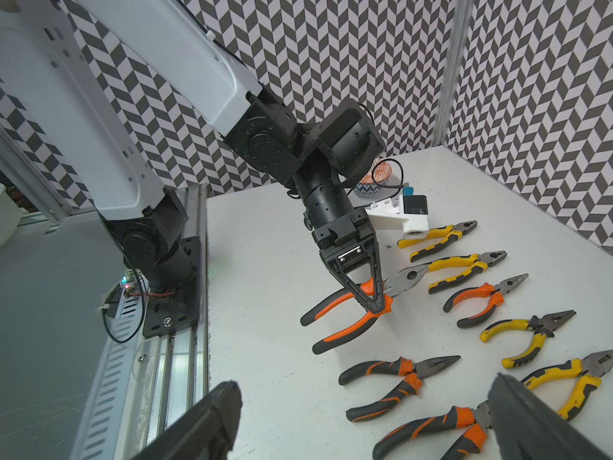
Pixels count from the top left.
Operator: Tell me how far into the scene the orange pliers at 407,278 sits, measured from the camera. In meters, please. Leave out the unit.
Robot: 0.31
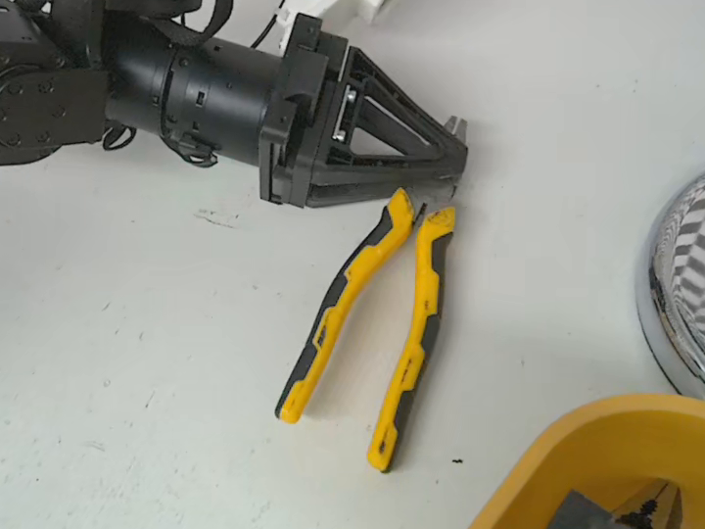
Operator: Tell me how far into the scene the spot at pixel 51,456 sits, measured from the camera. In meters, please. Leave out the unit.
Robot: 0.32
